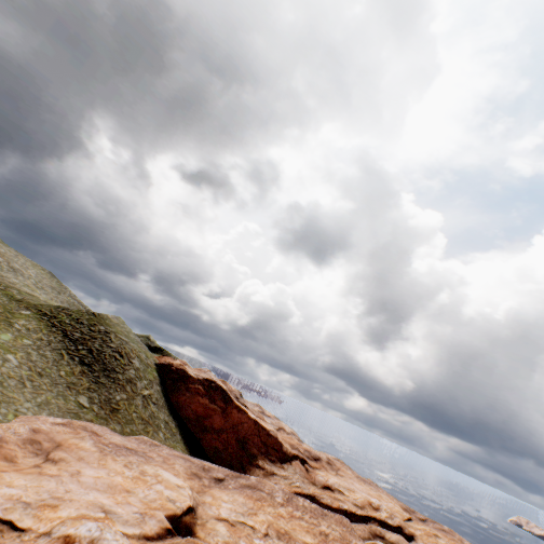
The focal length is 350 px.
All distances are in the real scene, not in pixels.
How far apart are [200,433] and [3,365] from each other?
2553 centimetres

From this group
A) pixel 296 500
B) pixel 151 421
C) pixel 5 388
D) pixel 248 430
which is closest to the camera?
pixel 5 388

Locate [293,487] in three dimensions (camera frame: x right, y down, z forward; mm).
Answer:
(2787, 28997, 44857)

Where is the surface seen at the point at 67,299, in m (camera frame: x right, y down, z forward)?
(-42.54, 6.07, 71.11)

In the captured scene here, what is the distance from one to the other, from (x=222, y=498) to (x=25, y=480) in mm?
16446

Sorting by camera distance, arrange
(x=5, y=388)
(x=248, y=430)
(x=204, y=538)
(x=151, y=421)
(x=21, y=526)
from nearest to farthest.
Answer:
(x=21, y=526) → (x=204, y=538) → (x=5, y=388) → (x=151, y=421) → (x=248, y=430)

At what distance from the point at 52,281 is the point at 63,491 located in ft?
215

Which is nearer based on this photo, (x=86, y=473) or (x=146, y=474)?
(x=86, y=473)

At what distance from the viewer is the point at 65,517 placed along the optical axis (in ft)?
58.7

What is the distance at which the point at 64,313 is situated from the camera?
146ft

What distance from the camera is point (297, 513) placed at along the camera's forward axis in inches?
1257

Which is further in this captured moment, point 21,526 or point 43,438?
point 43,438

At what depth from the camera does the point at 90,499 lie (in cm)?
2027

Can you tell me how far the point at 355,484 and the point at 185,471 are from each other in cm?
3913

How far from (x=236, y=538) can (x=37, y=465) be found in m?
15.2

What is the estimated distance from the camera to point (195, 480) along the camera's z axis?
99.4ft

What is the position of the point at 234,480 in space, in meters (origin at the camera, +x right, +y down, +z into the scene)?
(-3.71, 20.86, 33.24)

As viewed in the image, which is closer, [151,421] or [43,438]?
[43,438]

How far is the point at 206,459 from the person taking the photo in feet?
142

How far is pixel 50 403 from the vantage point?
30225 mm

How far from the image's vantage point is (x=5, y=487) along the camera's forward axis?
1844 cm

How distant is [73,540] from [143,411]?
2436 centimetres

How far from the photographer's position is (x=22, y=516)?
17085 mm
